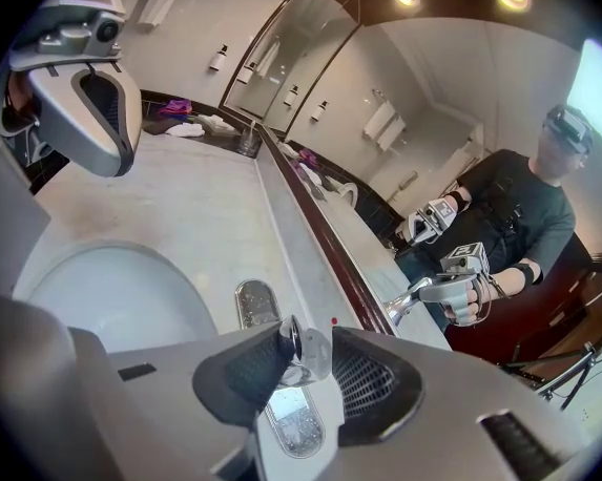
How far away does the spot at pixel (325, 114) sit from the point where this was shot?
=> Approximately 107.0 centimetres.
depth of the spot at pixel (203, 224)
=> Approximately 30.1 centimetres.
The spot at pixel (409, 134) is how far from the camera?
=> Approximately 129.5 centimetres.
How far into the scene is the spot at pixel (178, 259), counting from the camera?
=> Approximately 22.5 centimetres.
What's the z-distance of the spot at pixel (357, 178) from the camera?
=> Approximately 163.2 centimetres.
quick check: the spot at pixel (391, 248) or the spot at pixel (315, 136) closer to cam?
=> The spot at pixel (315, 136).
